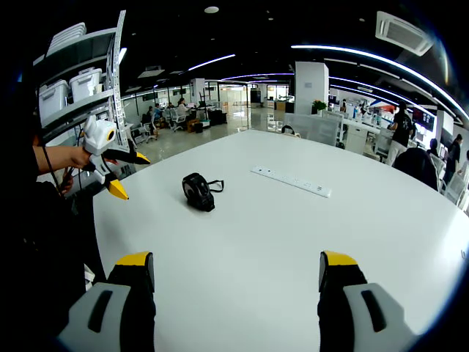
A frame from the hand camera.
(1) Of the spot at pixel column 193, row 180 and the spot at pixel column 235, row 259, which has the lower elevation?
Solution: the spot at pixel column 235, row 259
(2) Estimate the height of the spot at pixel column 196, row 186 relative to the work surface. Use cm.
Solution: 7.1 cm
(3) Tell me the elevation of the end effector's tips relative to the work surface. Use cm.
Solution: 15.2 cm
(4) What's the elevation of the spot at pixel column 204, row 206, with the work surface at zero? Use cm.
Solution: 1.8 cm
